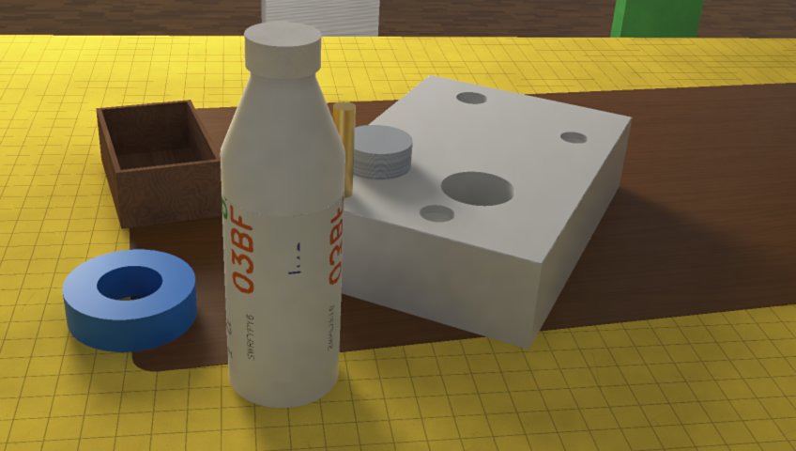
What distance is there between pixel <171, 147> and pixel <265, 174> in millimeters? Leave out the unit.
294
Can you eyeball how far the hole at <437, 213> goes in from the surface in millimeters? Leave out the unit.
5
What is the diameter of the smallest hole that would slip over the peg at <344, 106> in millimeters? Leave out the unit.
11
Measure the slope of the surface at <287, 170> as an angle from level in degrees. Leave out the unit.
69
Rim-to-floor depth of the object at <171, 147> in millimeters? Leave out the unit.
34
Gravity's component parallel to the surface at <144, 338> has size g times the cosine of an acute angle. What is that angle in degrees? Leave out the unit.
0
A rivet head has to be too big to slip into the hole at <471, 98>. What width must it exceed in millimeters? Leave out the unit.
21
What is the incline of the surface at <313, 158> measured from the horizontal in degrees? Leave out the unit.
69
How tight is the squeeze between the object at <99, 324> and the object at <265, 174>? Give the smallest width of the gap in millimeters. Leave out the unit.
33
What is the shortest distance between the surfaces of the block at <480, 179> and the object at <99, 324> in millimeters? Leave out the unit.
51
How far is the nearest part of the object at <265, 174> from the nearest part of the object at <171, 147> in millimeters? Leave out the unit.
131
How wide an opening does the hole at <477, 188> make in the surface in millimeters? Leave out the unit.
41
